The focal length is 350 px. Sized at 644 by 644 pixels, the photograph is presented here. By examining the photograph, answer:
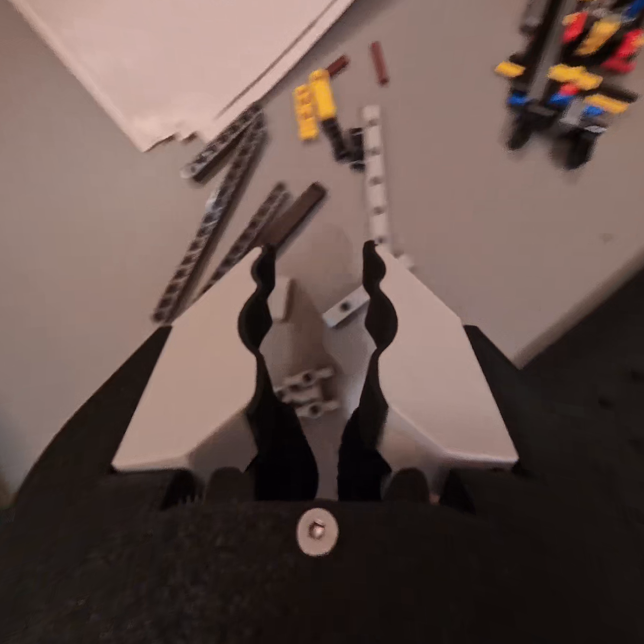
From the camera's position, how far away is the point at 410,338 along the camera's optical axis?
9.1 cm

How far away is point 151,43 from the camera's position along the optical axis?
0.577 feet

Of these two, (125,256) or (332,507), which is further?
(125,256)

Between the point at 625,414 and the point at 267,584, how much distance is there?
0.642ft

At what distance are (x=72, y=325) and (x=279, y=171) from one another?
0.437 feet

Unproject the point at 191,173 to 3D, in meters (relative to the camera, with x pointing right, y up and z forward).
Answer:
(-0.068, 0.078, 0.176)

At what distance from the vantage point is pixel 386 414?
73 mm

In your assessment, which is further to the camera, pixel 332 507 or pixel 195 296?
pixel 195 296

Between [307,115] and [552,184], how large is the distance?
0.143 metres

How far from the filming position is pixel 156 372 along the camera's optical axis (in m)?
0.081

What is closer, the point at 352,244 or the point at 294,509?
the point at 294,509

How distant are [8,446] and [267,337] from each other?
0.136 metres

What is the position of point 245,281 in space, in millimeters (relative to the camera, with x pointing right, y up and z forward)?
(-25, 14, 111)

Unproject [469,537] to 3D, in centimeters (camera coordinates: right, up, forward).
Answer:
(2.1, -3.0, 5.2)

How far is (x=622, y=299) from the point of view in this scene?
18.2 cm

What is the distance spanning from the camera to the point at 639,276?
0.186m

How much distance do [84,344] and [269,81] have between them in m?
0.168

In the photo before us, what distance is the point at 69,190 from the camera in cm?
17.8

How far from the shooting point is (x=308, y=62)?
0.601ft

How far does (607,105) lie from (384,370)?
0.218 metres

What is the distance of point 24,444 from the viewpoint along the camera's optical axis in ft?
0.588
